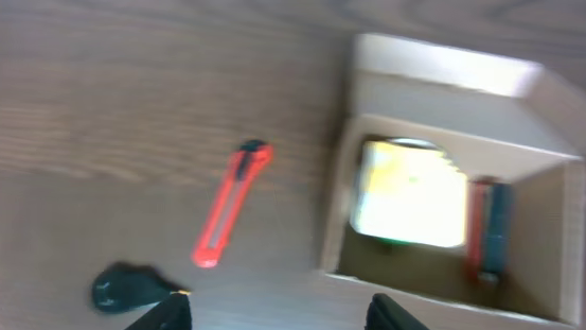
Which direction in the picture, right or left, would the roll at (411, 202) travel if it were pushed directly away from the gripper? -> Right.
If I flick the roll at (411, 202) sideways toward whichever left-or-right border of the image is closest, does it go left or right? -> Right.
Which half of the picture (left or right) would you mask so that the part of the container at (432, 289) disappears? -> Right.
